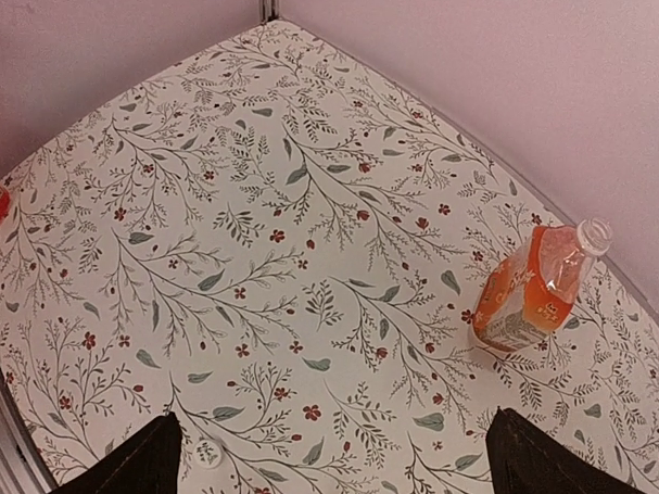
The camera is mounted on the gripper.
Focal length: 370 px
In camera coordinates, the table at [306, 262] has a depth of 16 inches.
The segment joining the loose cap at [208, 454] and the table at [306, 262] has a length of 9 inches.
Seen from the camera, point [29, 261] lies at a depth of 15 inches.
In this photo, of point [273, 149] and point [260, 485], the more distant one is point [273, 149].
